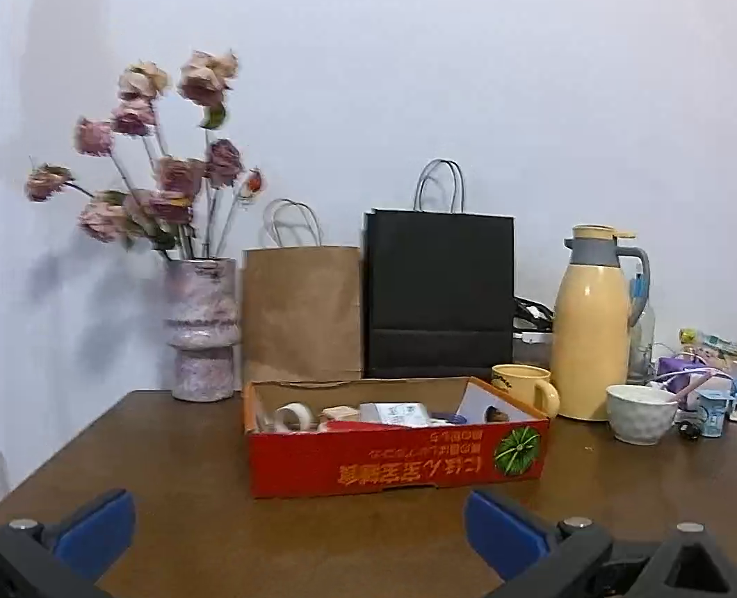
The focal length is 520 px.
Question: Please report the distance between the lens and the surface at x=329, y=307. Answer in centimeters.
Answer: about 89.0 centimeters

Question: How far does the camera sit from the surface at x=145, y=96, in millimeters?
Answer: about 681 millimeters

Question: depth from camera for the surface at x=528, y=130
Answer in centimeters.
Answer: about 98.9 centimeters

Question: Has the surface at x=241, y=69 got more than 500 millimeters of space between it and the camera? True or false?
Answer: true

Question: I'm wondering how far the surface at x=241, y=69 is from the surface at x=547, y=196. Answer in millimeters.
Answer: about 646 millimeters

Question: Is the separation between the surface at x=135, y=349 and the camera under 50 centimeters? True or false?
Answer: false

